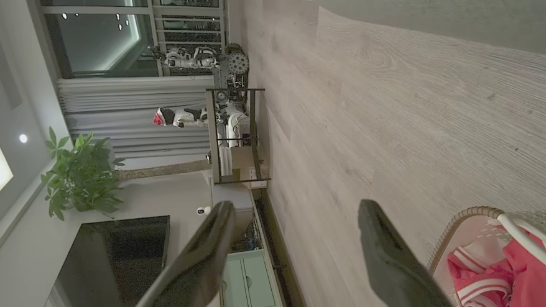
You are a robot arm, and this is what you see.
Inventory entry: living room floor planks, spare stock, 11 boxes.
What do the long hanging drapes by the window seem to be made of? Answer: They seem to be made of fabric.
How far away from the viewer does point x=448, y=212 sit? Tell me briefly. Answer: 2.0 ft.
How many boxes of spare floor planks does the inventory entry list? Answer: The entry lists 11 boxes of spare floor planks.
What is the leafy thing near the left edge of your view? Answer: It is a green plant.
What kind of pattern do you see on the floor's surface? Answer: Wood-grain planks
